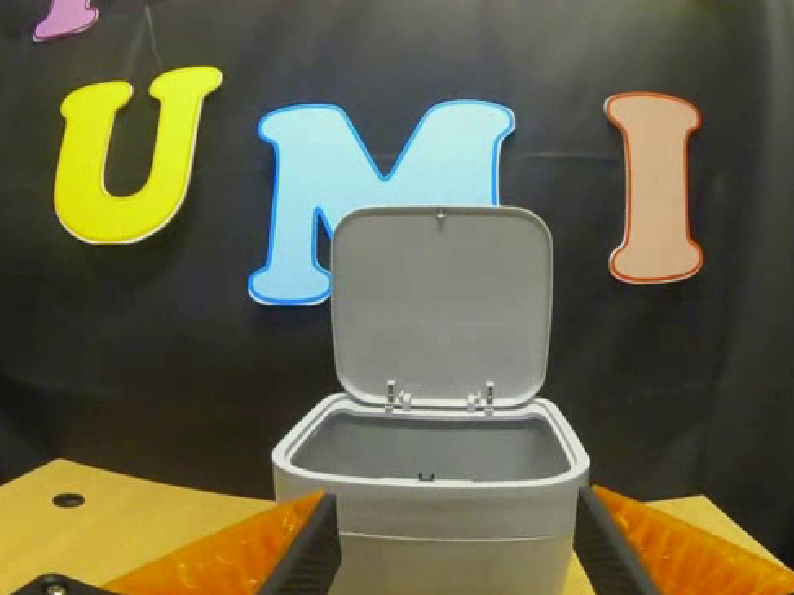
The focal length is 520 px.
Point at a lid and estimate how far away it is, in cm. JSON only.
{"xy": [439, 315], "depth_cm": 44.1}
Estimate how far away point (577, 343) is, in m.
0.68
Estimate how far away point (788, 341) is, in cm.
66.7
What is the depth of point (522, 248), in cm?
42.4
